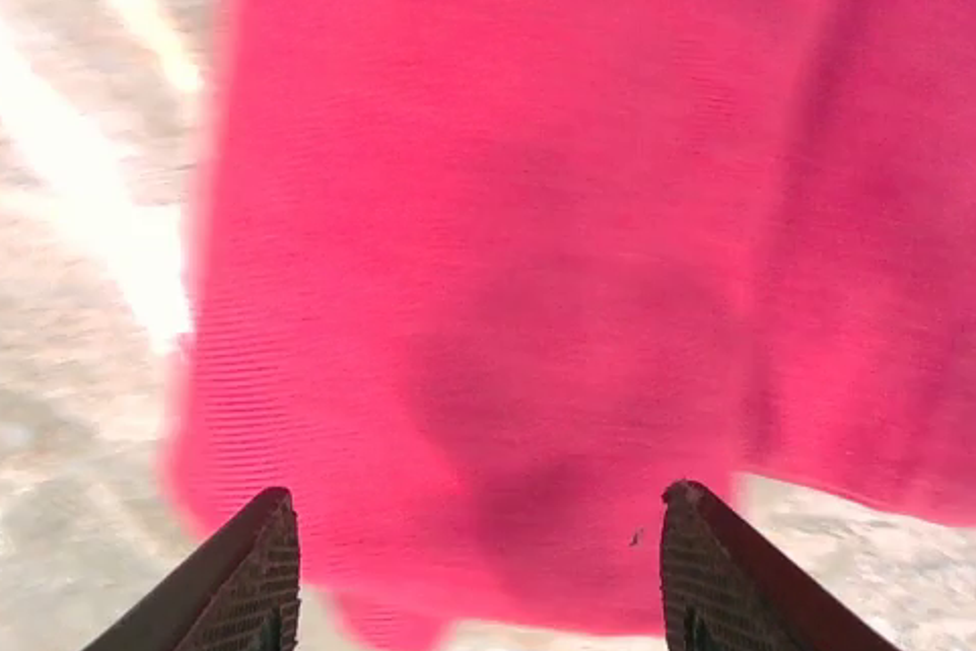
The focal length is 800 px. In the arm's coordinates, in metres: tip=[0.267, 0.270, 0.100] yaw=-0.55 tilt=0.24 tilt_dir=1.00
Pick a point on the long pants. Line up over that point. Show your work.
Long pants: pixel (579, 155)
Spot straight below the gripper: (477, 435)
Gap right in the image ≈ 0.015 m
Gap up in the image ≈ 0.040 m
Image right, in the arm's axes = (cos(yaw), sin(yaw)) = (cos(-0.55), sin(-0.55)) = (0.853, -0.523)
Image up, in the arm's axes = (-sin(yaw), cos(yaw)) = (0.523, 0.853)
Move = gap right × image right + gap up × image up = 0.015 × (0.853, -0.523) + 0.040 × (0.523, 0.853) = (0.034, 0.026) m
New position = tip + move = (0.267, 0.270) + (0.034, 0.026) = (0.301, 0.296) m
Length of the move = √(0.034² + 0.026²) = 0.043 m
Lined up before the move (within 0.02 m)? 0.043 ≥ 0.02, so no
